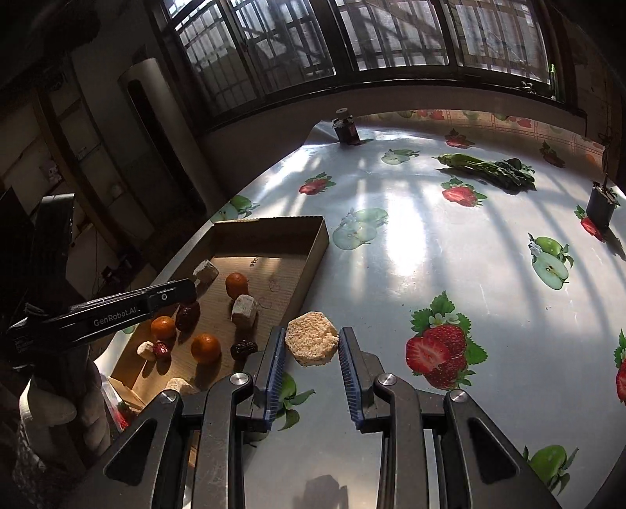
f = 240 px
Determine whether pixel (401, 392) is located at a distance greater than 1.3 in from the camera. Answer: Yep.
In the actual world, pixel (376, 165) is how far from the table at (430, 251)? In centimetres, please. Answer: 26.6 cm.
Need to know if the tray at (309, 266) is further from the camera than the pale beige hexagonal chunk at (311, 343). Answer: Yep.
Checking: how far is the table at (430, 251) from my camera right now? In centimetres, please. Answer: 25.1 cm.
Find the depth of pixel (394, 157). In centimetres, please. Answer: 44.5 cm.
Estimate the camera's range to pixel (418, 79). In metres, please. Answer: 0.807 m.
